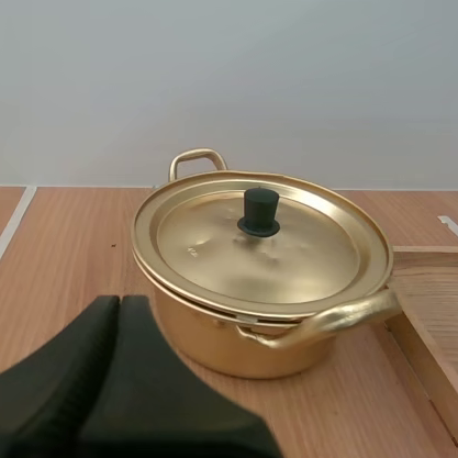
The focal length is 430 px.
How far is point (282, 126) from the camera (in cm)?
46.1
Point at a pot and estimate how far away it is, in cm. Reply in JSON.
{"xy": [248, 346], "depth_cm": 24.3}
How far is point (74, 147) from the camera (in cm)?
47.2
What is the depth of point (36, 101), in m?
0.445
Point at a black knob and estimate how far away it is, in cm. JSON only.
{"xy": [258, 212], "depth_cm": 27.2}
